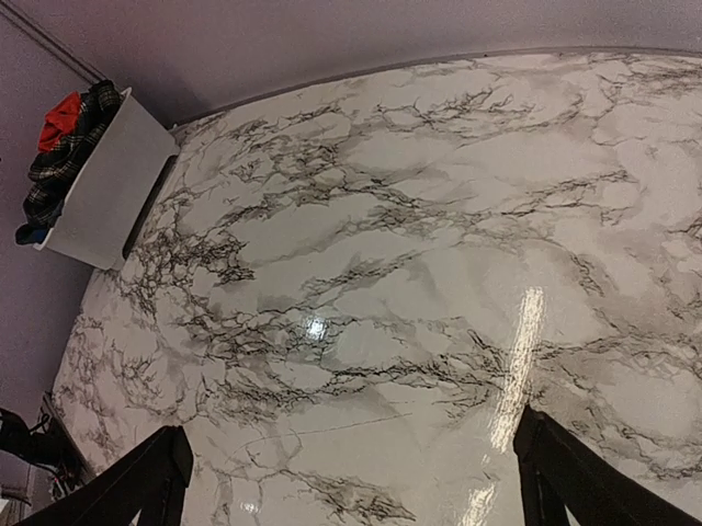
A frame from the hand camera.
the spot at (x=539, y=335) camera distance - 255 millimeters.
the spot at (x=462, y=374) distance to camera - 275 millimeters.
farther object (the spot at (x=616, y=186) | the spot at (x=37, y=409)) - The spot at (x=37, y=409).
distance from camera to the spot at (x=465, y=509) - 226 millimeters.
estimated depth of the spot at (x=587, y=59) - 321 millimeters.
